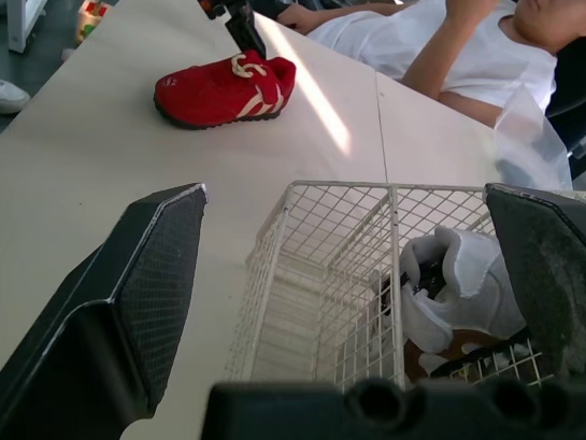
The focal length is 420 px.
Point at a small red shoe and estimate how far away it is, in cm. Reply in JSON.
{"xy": [243, 87], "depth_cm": 43.8}
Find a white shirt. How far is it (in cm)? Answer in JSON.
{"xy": [494, 66], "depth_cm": 84.5}
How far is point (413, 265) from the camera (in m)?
0.250
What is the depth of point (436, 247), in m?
0.242
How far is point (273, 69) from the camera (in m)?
0.478
